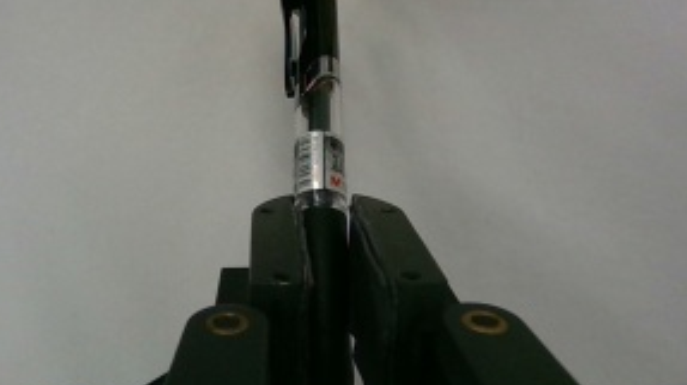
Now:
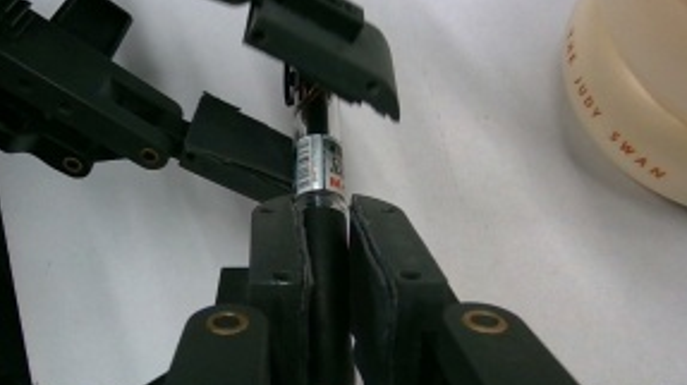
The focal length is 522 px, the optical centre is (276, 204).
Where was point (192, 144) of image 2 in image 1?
moved
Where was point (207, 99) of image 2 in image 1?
moved
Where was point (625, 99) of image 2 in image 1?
out of view
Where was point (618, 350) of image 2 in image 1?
[375, 34]
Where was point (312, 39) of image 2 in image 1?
moved
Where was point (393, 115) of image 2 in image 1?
moved
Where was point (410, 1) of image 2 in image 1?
out of view
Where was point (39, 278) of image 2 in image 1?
out of view
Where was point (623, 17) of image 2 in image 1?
out of view
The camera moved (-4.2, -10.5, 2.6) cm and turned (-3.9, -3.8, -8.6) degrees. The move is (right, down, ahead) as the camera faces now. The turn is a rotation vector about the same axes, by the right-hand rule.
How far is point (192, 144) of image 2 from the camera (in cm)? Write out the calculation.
Same point in image 1: it moved, so can't triangulate
Estimated depth ≈ 13.4 cm
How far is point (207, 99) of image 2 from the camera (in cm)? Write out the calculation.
Same point in image 1: it moved, so can't triangulate
Estimated depth ≈ 14.7 cm
